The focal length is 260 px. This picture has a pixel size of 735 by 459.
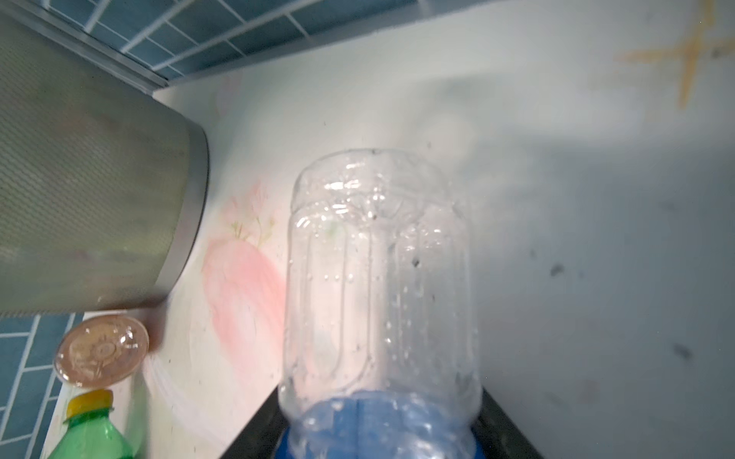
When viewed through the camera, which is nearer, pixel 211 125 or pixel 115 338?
pixel 115 338

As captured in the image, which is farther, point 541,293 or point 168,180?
point 168,180

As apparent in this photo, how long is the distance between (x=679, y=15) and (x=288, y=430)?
0.568ft

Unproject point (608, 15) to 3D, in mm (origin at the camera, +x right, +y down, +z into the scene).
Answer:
(86, -78, 96)

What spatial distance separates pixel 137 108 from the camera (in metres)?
0.224

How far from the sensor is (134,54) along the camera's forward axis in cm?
41.0

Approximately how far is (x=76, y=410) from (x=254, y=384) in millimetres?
210

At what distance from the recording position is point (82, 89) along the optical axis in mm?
193

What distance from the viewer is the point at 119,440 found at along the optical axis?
23.7 centimetres

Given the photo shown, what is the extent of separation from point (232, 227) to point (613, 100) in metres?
0.243

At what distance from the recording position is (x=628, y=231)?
0.082 m

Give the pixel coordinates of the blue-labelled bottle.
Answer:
(378,318)

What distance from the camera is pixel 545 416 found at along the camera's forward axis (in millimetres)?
85

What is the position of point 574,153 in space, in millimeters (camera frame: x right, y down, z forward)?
(72, -30, 94)

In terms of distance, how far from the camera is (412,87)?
0.140m

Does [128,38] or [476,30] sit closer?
[476,30]

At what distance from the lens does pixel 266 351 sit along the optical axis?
0.546ft

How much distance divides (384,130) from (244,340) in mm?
161
